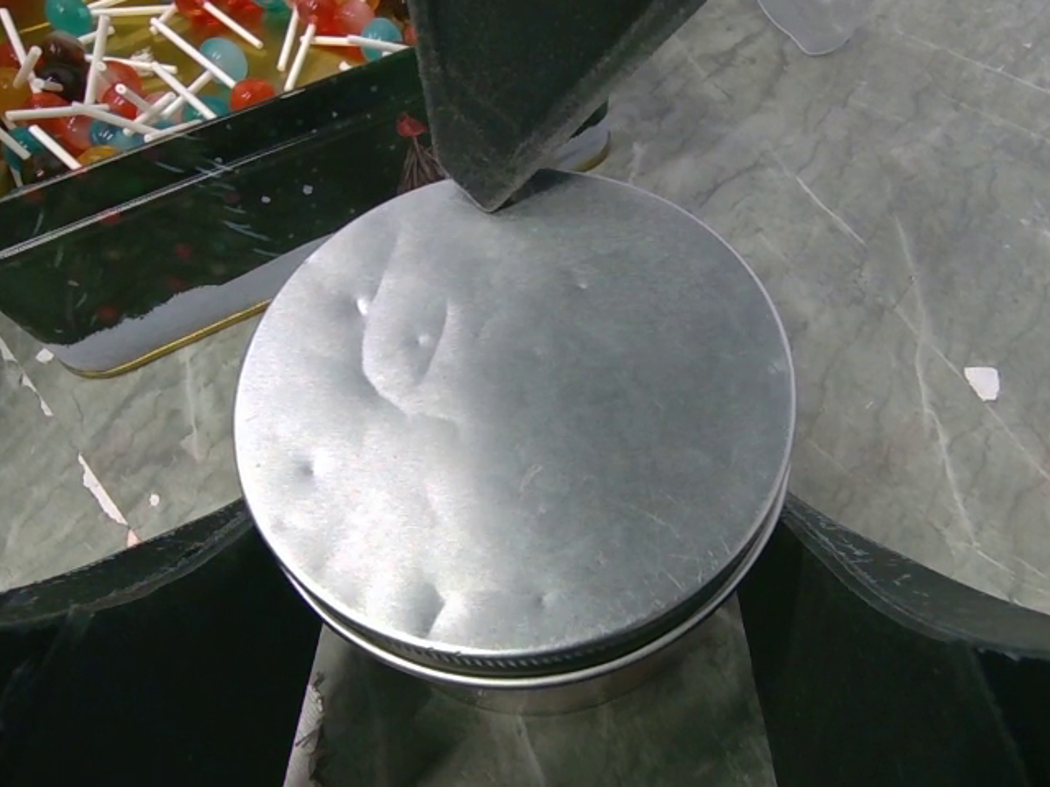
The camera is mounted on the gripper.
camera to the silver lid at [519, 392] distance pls 0.101 m
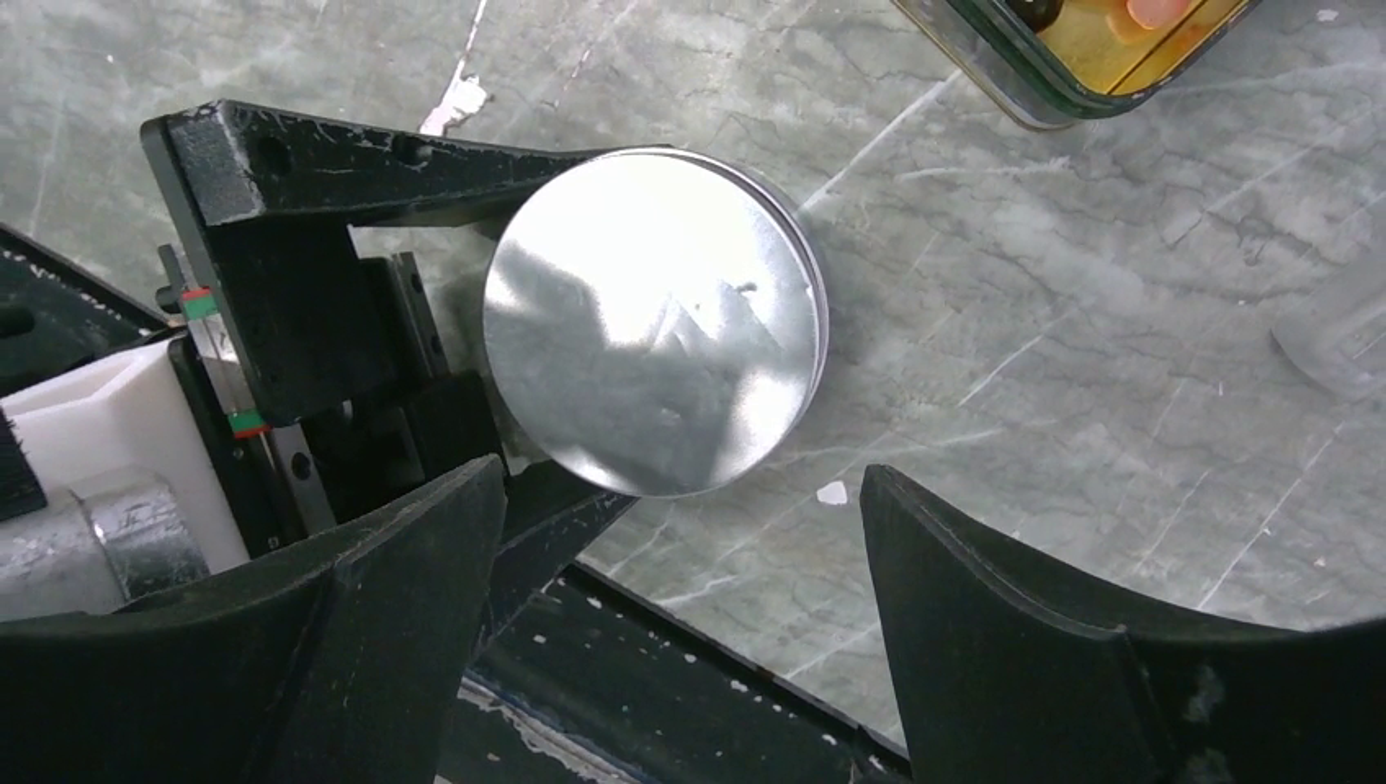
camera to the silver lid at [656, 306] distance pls 0.162 m
